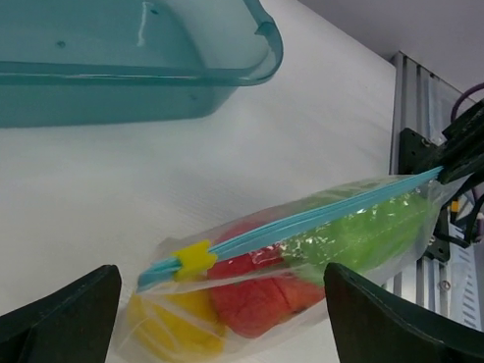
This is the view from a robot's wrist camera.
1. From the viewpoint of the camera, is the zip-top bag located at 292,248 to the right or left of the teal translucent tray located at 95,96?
right
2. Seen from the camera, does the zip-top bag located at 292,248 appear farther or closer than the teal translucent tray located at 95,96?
closer
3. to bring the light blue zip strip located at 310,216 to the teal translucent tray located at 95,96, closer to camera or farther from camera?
farther
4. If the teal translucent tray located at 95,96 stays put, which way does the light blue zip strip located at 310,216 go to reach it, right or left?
left
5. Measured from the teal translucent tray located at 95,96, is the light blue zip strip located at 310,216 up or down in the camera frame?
down
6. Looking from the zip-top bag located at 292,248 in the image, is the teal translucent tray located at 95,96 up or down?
up
